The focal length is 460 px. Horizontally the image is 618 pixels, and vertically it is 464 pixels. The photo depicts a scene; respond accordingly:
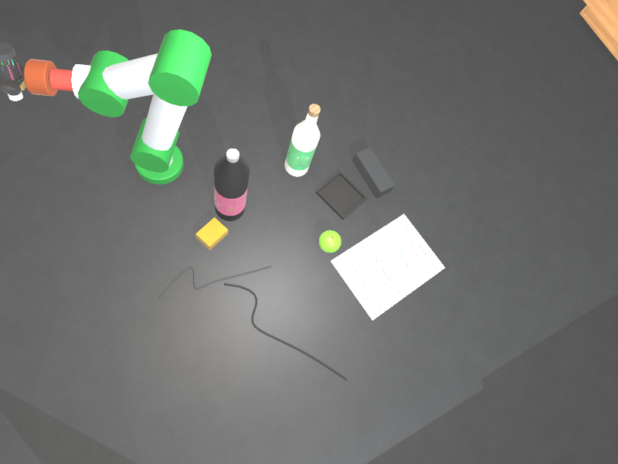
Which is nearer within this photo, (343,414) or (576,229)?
(343,414)

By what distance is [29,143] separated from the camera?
1.322 metres

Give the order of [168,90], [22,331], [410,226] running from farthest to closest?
[410,226], [22,331], [168,90]

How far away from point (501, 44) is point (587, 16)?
458 millimetres

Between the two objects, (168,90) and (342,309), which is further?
(342,309)

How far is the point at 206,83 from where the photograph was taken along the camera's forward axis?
1.503 metres

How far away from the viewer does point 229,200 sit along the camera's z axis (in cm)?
121.6

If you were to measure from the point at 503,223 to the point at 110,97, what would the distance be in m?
1.224

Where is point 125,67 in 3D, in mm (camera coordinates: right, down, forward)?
(-401, -359, 1006)

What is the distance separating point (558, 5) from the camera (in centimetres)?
196.5

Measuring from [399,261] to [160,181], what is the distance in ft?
2.452

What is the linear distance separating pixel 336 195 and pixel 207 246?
0.429m

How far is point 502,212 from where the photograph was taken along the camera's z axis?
1.534 metres

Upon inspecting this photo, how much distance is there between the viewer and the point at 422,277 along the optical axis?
1396 mm

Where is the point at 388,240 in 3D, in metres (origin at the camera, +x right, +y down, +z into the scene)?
(0.247, 0.027, 1.420)

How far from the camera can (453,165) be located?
5.141ft

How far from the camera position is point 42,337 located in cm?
114.9
